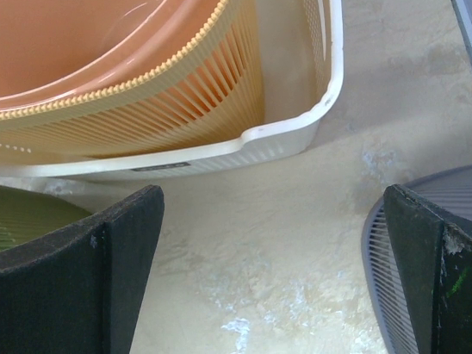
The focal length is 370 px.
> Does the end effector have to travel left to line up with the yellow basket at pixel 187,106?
Yes
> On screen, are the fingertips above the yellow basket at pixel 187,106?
No
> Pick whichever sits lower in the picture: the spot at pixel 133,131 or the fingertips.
The fingertips
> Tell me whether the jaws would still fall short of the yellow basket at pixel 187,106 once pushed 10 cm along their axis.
No
